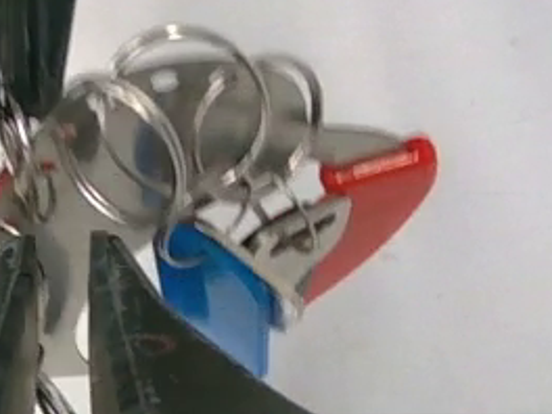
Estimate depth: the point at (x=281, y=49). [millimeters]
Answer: approx. 441 mm
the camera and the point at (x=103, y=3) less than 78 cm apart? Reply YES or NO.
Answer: YES
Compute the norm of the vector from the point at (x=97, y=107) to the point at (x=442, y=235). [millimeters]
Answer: approx. 272 mm
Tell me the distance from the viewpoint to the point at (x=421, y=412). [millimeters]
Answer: approx. 358 mm
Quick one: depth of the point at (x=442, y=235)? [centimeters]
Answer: approx. 39.2 cm
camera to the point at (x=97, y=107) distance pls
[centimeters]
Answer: approx. 13.7 cm
